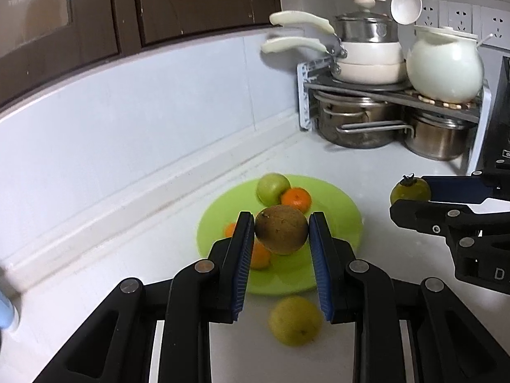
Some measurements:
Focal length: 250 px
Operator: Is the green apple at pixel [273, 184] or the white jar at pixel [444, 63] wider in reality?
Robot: The white jar.
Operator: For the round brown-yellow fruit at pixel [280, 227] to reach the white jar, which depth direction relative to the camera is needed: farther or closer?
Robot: Farther.
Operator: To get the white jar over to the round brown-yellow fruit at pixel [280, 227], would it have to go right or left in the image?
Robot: Left.
